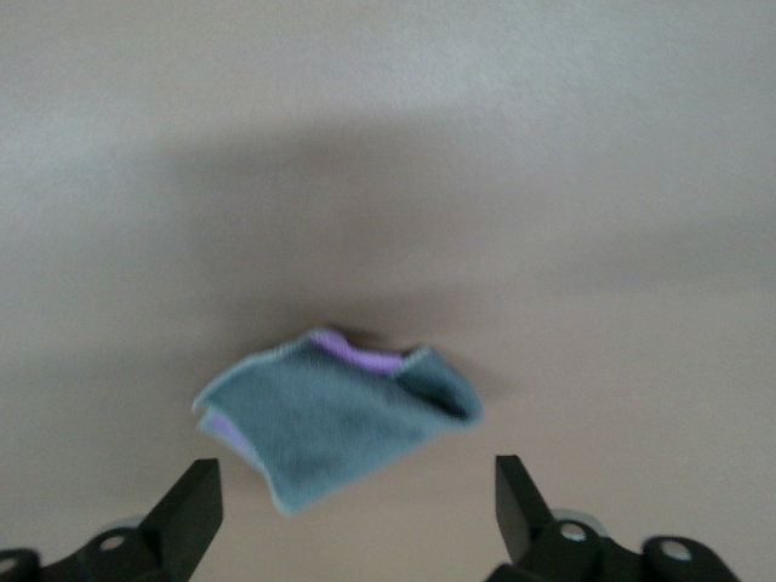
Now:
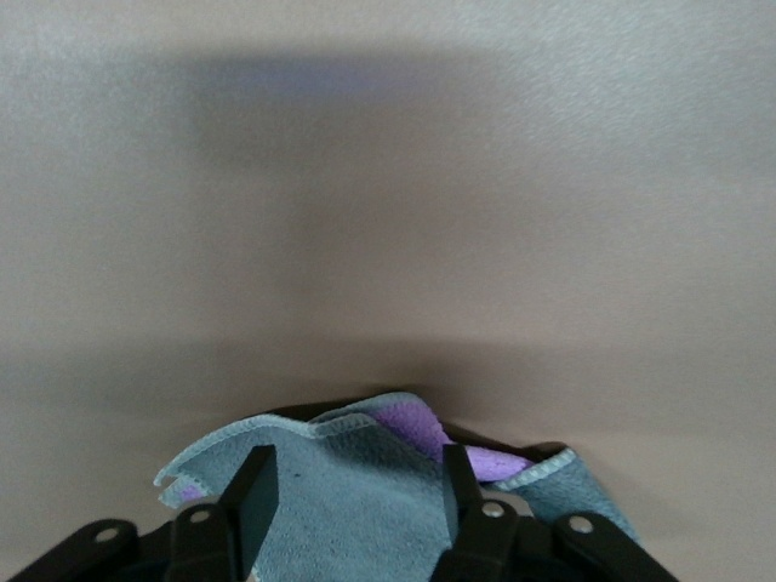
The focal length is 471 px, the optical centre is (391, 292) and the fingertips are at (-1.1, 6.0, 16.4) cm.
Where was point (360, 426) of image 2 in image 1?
[304, 348]
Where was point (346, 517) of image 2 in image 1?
[308, 414]
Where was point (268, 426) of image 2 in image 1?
[252, 363]
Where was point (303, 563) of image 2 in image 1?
[289, 452]
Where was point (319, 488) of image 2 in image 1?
[290, 394]
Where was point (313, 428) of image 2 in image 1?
[278, 354]
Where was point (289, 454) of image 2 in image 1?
[268, 378]
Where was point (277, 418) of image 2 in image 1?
[257, 356]
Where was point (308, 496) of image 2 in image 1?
[284, 406]
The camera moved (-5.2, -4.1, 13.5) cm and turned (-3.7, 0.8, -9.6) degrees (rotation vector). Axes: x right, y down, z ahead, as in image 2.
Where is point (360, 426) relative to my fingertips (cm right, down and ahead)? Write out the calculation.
Match in image 1: (304, 348)
Lens distortion: small
Corrected for the turn = (304, 348) rotated by (3.7, -0.8, 9.6) degrees = (292, 302)
Parallax in y = 302 - 426 = -124 px
Pixels from centre = 302 - 292 = 10 px
Depth = (focal length * move down - pixels from centre * move ahead) / parallax = (471 * (-4.1) - 10 * 13.5) / (-124) = (-1931.1 - 135) / (-124) = -2066.1 / (-124) = 16.7 cm
Right of the camera = (x - centre x) * depth / focal length = (360 - 391) * 16.7 / 471 = -1.1 cm
Down from the camera = (y - centre y) * depth / focal length = (426 - 292) * 16.7 / 471 = 4.8 cm
From the fingertips = (right, down, depth) - fingertips = (-1.1, 4.8, 16.7) - (-1.1, 6.0, 16.4) = (0.0, -1.2, 0.3) cm
If I closed now, would that point be between the fingertips? maybe
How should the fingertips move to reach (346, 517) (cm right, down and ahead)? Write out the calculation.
Match in image 1: (308, 414)
Lens distortion: small
Corrected for the turn = (308, 414) rotated by (3.7, -0.8, 9.6) degrees = (286, 367)
Parallax in y = 367 - 517 = -150 px
Pixels from centre = 367 - 292 = 75 px
Depth = (focal length * move down - pixels from centre * move ahead) / parallax = (471 * (-4.1) - 75 * 13.5) / (-150) = (-1931.1 - 1012.5) / (-150) = -2943.6 / (-150) = 19.6 cm
Right of the camera = (x - centre x) * depth / focal length = (346 - 391) * 19.6 / 471 = -1.9 cm
Down from the camera = (y - centre y) * depth / focal length = (517 - 292) * 19.6 / 471 = 9.4 cm
From the fingertips = (right, down, depth) - fingertips = (-1.9, 9.4, 19.6) - (-1.1, 6.0, 16.4) = (-0.8, 3.4, 3.2) cm
If I closed now, would that point be between the fingertips? no
